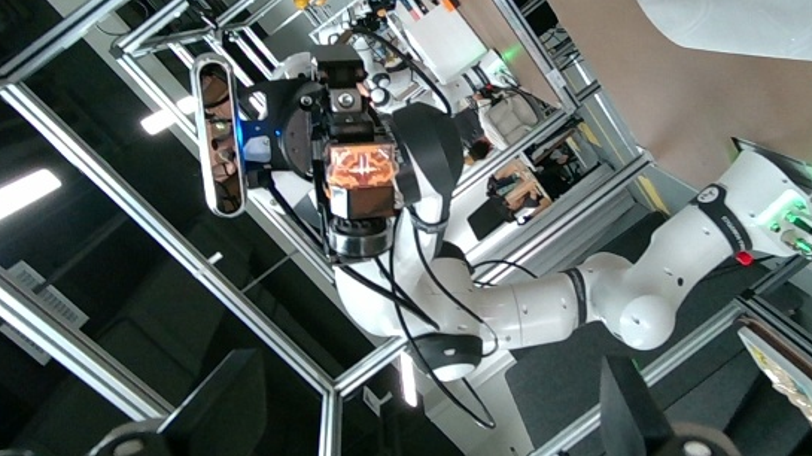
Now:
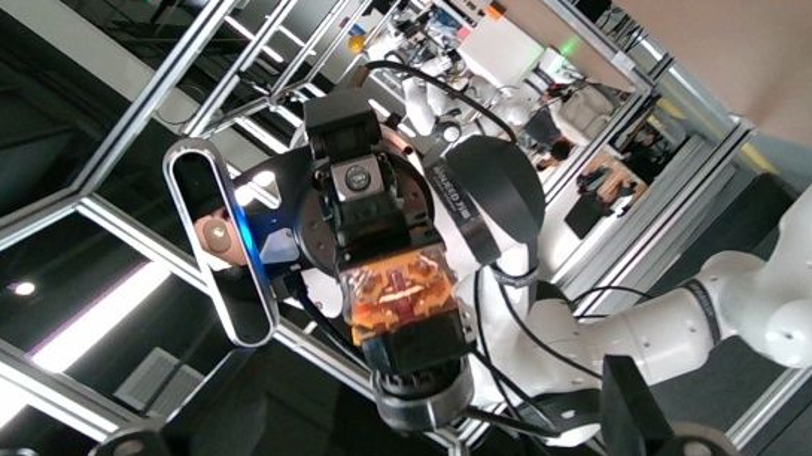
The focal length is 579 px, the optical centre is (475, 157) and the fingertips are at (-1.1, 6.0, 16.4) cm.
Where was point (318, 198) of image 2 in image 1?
[304, 114]
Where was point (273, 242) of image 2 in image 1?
[251, 146]
